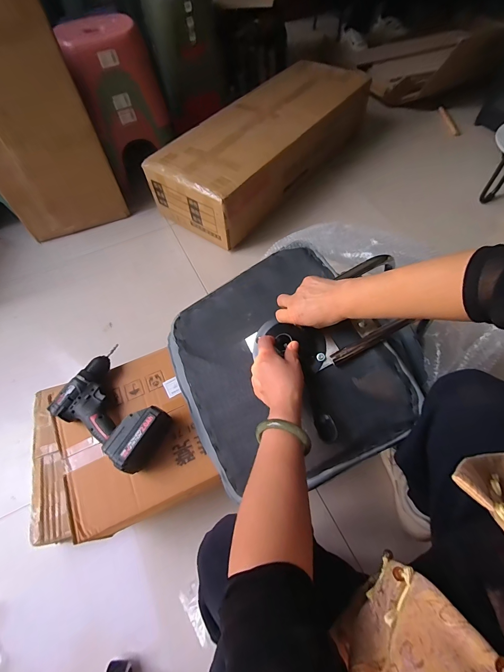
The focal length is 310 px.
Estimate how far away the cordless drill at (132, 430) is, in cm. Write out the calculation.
Edges: (74, 376), (160, 445)
Actual size: about 21.4 cm
Apparent size = sqrt((160 - 74)^2 + (445 - 376)^2) = 110 px
Depth = focal length * actual size / apparent size = 310 * 21.4 / 110 = 60.3 cm
